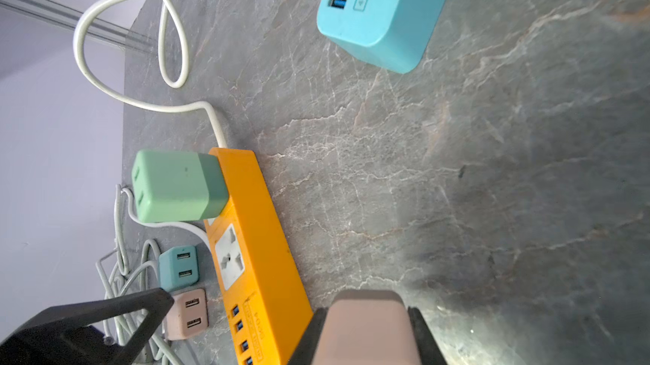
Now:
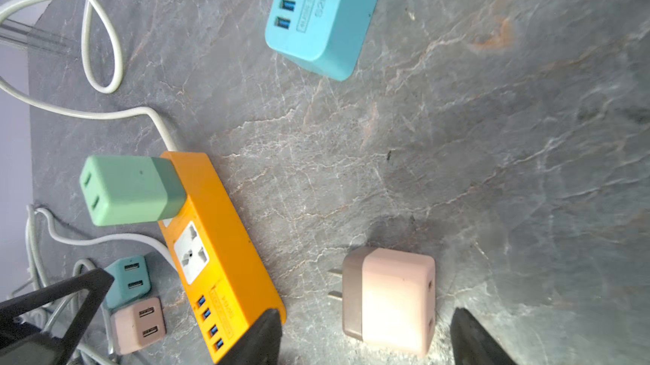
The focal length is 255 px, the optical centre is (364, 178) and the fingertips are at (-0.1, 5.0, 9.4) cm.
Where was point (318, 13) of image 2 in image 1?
out of view
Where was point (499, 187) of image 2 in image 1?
[648, 239]
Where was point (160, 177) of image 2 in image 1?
[204, 175]
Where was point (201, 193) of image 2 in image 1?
[243, 194]
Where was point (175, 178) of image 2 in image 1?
[219, 176]
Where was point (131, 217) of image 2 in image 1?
[173, 216]
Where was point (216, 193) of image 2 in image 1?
[258, 194]
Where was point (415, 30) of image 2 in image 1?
[514, 2]
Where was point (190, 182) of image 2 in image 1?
[233, 182]
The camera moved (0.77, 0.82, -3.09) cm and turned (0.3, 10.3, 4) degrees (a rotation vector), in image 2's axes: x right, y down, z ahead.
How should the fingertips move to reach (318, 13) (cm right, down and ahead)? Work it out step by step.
In image 1: out of view, so can't triangulate
Estimated depth ≈ 13.6 cm
Right of the camera ≈ -2.5 cm
Down from the camera ≈ -8.3 cm
Offset = (right, down, depth) − fingertips = (-2.5, -8.3, 13.6) − (-0.1, 5.0, 9.4) = (-2.4, -13.3, 4.2) cm
Is that point where the fingertips would close? no
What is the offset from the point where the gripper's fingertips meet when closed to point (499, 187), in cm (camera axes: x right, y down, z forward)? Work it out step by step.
In image 1: (648, 239)
Lens distortion: small
With the camera's turn undone = (648, 239) rotated by (-0.3, -10.3, -4) degrees = (565, 215)
Shift in x = 565 − 499 = 66 px
Pixels from centre = 565 − 364 = 201 px
Depth = (focal length × move right − pixels from centre × move ahead) / shift = (255 × 0.77 − 201 × (-3.09)) / 66 = (196.35 − (-621.09)) / 66 = 817.44 / 66 = 12.4 cm
Right of the camera = (x − centre x) × depth / focal length = (499 − 364) × 12.4 / 255 = 6.6 cm
Down from the camera = (y − centre y) × depth / focal length = (187 − 178) × 12.4 / 255 = 0.4 cm
Offset = (right, down, depth) − fingertips = (6.6, 0.4, 12.4) − (-0.1, 5.0, 9.4) = (6.7, -4.6, 3.0) cm
Is that point where the fingertips would close? no
